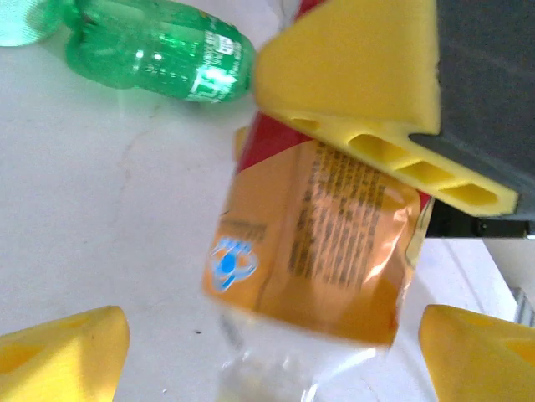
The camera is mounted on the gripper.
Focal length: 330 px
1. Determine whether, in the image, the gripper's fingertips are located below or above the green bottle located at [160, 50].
below
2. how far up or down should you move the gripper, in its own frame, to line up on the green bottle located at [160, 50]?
68 mm up
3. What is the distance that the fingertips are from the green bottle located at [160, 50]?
170 mm
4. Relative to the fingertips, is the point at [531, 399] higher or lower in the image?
lower
